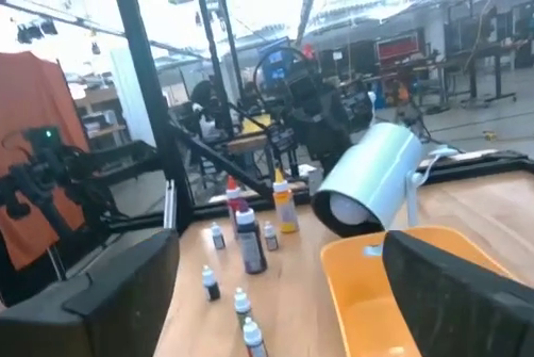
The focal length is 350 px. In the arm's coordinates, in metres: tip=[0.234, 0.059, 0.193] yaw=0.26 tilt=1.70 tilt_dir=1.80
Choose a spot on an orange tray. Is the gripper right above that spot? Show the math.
Orange tray: at (382, 352)
Where the gripper would land: below the picture
Offset right in the picture ≈ 0.068 m
Offset up in the picture ≈ 0.181 m
Picture right, in the arm's axes = (cos(yaw), sin(yaw)) = (cos(0.26), sin(0.26)) = (0.966, 0.257)
Picture up, in the arm's axes = (-sin(yaw), cos(yaw)) = (-0.257, 0.966)
Move = offset right × picture right + offset up × picture up = 0.068 × (0.966, 0.257) + 0.181 × (-0.257, 0.966) = (0.019, 0.192) m
New position = tip + move = (0.234, 0.059) + (0.019, 0.192) = (0.253, 0.251) m
Distance to move = √(0.019² + 0.192²) = 0.193 m
Lined up (within 0.02 m)? 0.193 ≥ 0.02, so no
